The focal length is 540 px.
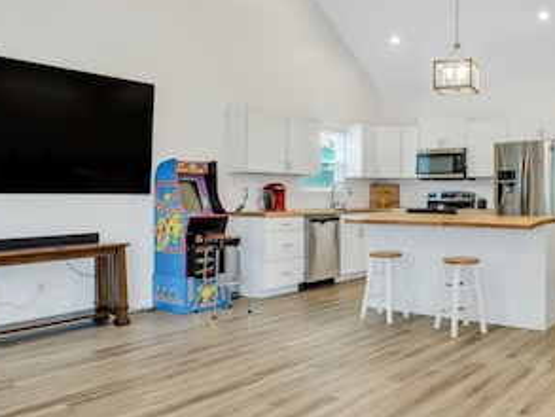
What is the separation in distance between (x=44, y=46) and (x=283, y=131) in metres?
2.57

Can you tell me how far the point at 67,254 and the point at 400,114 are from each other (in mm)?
5335

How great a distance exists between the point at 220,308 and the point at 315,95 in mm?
3277

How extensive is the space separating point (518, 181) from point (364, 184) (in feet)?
8.26

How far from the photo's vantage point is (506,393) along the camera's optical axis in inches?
115

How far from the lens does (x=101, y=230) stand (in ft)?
17.9

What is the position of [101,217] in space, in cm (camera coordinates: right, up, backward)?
(-153, -8, -545)

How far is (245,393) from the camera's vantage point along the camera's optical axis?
3.27m

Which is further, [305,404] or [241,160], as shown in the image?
[241,160]

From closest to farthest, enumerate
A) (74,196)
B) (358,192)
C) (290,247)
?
(74,196), (290,247), (358,192)

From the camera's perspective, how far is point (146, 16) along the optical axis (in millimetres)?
5655

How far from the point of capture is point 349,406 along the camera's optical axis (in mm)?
2949

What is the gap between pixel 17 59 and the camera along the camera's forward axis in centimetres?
490

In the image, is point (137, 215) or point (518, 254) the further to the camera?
point (137, 215)

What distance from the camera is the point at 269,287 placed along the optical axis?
608 centimetres

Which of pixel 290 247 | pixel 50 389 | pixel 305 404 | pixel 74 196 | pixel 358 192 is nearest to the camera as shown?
pixel 305 404

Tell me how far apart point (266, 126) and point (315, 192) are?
1.45 metres

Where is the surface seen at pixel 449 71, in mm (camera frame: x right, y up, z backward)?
(1417, 1128, -4203)

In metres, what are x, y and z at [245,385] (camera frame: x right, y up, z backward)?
(-0.16, -1.07, -3.40)

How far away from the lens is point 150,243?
576 centimetres

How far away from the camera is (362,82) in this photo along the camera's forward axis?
8.24 m

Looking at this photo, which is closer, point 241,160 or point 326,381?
point 326,381

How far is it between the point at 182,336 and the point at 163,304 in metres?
1.09
